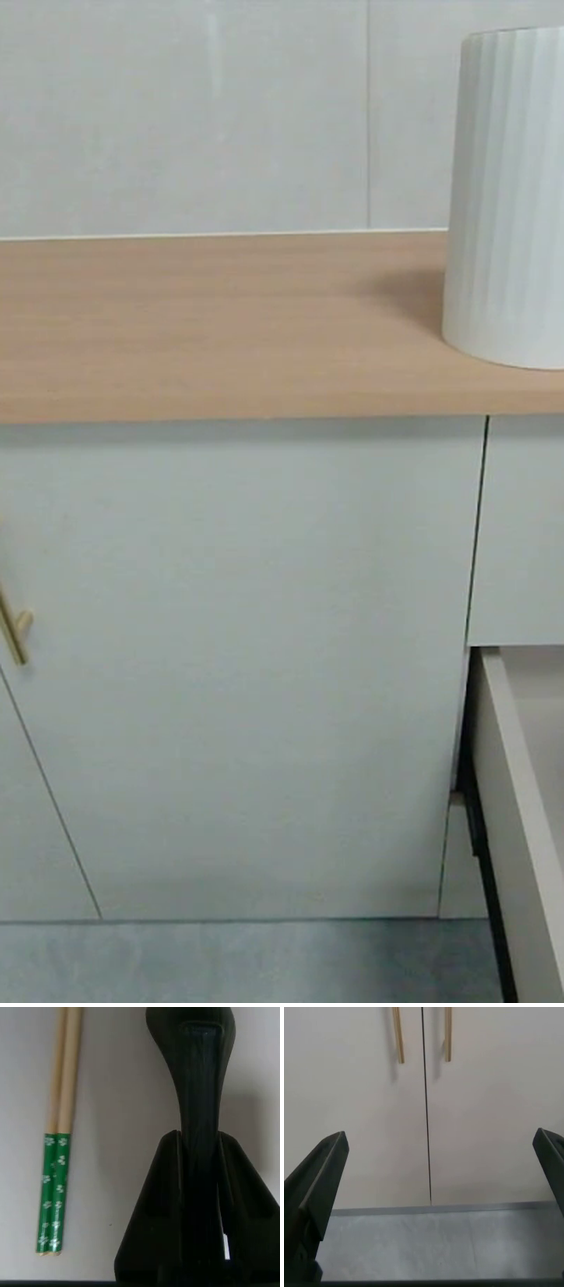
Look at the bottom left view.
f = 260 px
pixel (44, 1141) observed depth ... 0.17 m
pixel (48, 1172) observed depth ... 0.17 m
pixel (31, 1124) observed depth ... 0.17 m
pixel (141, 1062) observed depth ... 0.15 m
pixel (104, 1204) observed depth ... 0.17 m
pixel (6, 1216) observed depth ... 0.18 m
